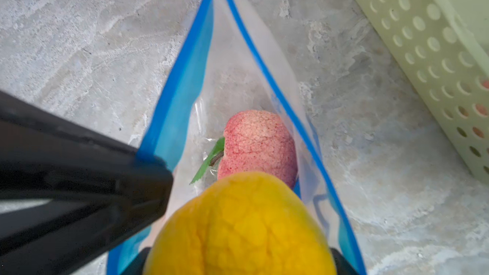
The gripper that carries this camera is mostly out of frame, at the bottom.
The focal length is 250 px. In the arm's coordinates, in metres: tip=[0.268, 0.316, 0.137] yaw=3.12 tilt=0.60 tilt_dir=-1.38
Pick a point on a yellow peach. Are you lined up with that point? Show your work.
Yellow peach: pixel (240, 255)
Going straight down, the gripper lands at: (243, 262)
Offset right in the image ≈ 0.004 m
Offset up in the image ≈ 0.014 m
Image right, in the arm's axes = (cos(yaw), sin(yaw)) = (cos(3.12), sin(3.12)) = (-1.000, 0.022)
Image up, in the arm's axes = (-sin(yaw), cos(yaw)) = (-0.022, -1.000)
Move = offset right × image right + offset up × image up = 0.004 × (-1.000, 0.022) + 0.014 × (-0.022, -1.000) = (-0.004, -0.014) m
New position = tip + move = (0.268, 0.316) + (-0.004, -0.014) = (0.264, 0.302) m
Length of the move = √((-0.004)² + (-0.014)²) = 0.015 m
Lined up (within 0.02 m)? 0.015 < 0.02, so yes
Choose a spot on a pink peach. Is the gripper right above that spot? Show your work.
Pink peach: pixel (260, 143)
Going straight down, the gripper lands at: (243, 262)
Offset right in the image ≈ 0.001 m
Offset up in the image ≈ 0.044 m
Image right, in the arm's axes = (cos(yaw), sin(yaw)) = (cos(3.12), sin(3.12)) = (-1.000, 0.022)
Image up, in the arm's axes = (-sin(yaw), cos(yaw)) = (-0.022, -1.000)
Move = offset right × image right + offset up × image up = 0.001 × (-1.000, 0.022) + 0.044 × (-0.022, -1.000) = (-0.002, -0.044) m
New position = tip + move = (0.268, 0.316) + (-0.002, -0.044) = (0.266, 0.272) m
Length of the move = √((-0.002)² + (-0.044)²) = 0.044 m
Lined up (within 0.02 m)? 0.044 ≥ 0.02, so no
